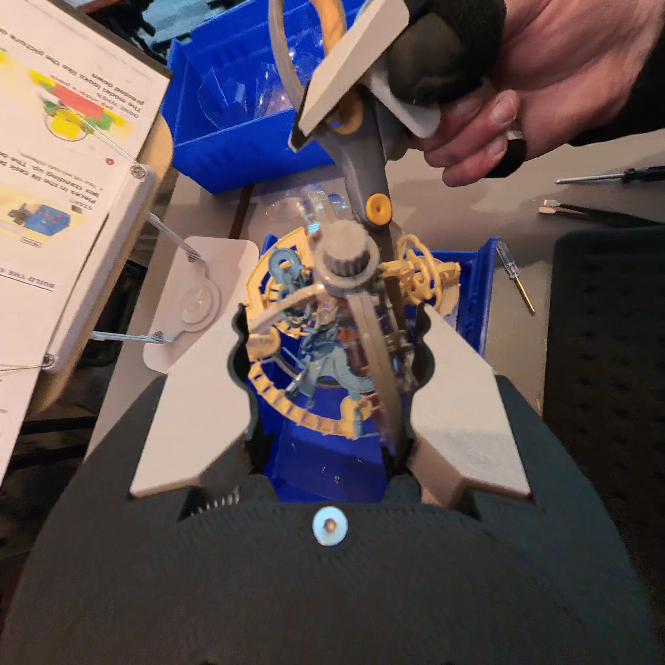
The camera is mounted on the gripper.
How far away does the spot at pixel (629,545) sit from the point where this was shot in cm? Answer: 21.5 cm
Report the depth value at the spot at pixel (134,82). Measure in cm. Answer: 26.6 cm
Depth to the spot at pixel (498,434), please. Measure in cm. Answer: 6.9 cm
Could you work out the distance between the spot at pixel (90,561) and the spot at pixel (134,82) in cm? Answer: 38.2 cm
Pick the nearer of the spot at pixel (216,405) and the spot at pixel (117,368). Answer: The spot at pixel (216,405)
How far is the spot at pixel (90,561) from me, looking through this camera in cm? Answer: 4.8 cm
How much distance separates the camera from the spot at pixel (307,210) in cm? Answer: 15.6 cm
The spot at pixel (307,210) from the spot at pixel (216,405), distance in cm? Answer: 11.9 cm
